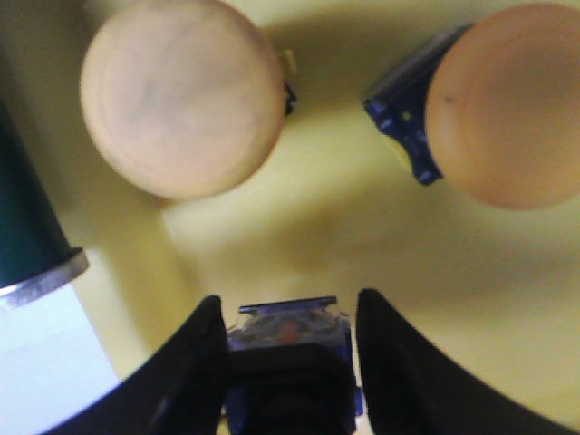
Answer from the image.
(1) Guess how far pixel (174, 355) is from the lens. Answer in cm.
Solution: 8.4 cm
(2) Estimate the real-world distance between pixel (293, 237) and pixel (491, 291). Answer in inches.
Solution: 3.2 in
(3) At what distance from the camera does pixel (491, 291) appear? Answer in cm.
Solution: 17.7 cm
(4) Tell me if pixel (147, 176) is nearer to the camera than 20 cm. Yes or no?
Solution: yes
